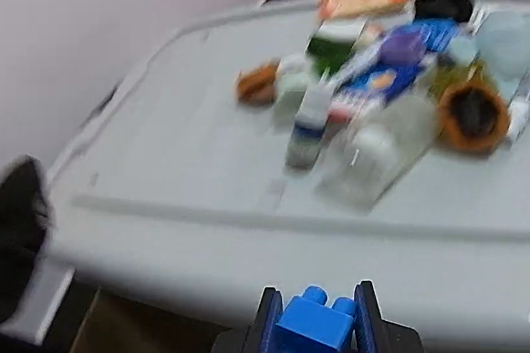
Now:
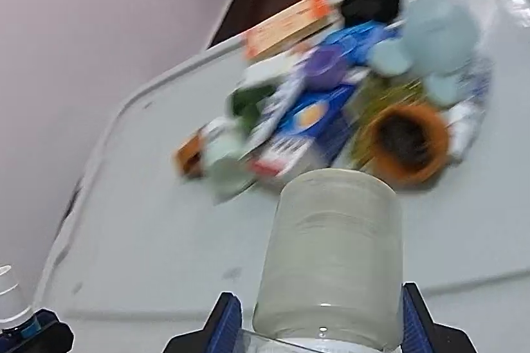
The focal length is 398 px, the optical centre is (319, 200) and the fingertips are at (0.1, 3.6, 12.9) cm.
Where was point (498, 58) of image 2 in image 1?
out of view
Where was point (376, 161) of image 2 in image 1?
[445, 126]
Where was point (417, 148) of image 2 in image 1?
[483, 125]
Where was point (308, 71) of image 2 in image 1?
[388, 45]
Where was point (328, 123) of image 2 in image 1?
[396, 92]
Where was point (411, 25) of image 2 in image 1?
[484, 31]
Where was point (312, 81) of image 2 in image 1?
[388, 54]
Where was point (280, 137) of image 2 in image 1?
[352, 91]
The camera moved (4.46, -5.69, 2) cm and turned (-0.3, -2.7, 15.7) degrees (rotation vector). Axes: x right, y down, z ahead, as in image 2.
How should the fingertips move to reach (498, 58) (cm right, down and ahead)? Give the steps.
In image 1: out of view, so can't triangulate
Estimated depth ≈ 28.2 cm
Right of the camera ≈ 14.4 cm
Down from the camera ≈ -11.4 cm
From the fingertips = (right, down, depth) − fingertips = (14.4, -11.4, 28.2) − (0.1, 3.6, 12.9) = (14.3, -15.0, 15.3) cm
Would the fingertips close on that exact spot? no
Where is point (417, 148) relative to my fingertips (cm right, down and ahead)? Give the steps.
In image 1: (483, 125)
Lens distortion: too large to triangulate
Estimated depth ≈ 23.3 cm
Right of the camera ≈ 5.9 cm
Down from the camera ≈ -3.1 cm
From the fingertips = (right, down, depth) − fingertips = (5.9, -3.1, 23.3) − (0.1, 3.6, 12.9) = (5.8, -6.7, 10.4) cm
Would the fingertips close on that exact spot? no
